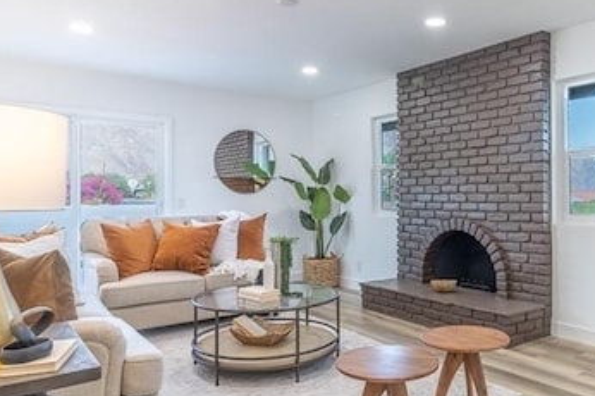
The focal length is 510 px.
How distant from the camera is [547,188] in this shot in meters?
3.67

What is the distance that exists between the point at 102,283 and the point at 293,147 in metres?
3.24

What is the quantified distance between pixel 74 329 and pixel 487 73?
11.6ft

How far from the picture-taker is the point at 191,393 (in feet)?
9.62

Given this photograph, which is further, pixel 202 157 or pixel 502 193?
pixel 202 157

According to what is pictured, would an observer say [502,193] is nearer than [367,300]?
Yes

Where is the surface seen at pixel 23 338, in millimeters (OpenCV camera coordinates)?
(-736, 386, 1516)

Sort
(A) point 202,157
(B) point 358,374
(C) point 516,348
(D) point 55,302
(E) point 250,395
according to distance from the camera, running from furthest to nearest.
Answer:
(A) point 202,157, (C) point 516,348, (E) point 250,395, (D) point 55,302, (B) point 358,374

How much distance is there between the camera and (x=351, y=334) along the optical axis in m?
3.97

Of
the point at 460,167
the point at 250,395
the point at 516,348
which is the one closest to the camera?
the point at 250,395

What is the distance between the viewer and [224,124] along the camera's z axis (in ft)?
20.3

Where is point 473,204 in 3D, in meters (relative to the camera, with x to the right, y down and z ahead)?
(1.54, 0.05, 4.23)

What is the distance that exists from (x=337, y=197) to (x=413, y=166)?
4.25 feet

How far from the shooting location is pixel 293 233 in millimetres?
6662

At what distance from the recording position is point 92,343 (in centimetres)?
207

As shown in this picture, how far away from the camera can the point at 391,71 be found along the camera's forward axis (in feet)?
16.6

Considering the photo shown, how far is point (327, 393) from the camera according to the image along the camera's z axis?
281 cm

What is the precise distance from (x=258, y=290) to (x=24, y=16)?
2.54 metres

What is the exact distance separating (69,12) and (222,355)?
8.33ft

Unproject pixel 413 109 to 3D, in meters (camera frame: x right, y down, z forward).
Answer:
(1.16, -0.87, 4.89)

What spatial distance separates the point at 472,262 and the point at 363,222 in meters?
1.60

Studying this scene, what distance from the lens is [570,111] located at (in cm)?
371

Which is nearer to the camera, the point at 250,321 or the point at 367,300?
the point at 250,321
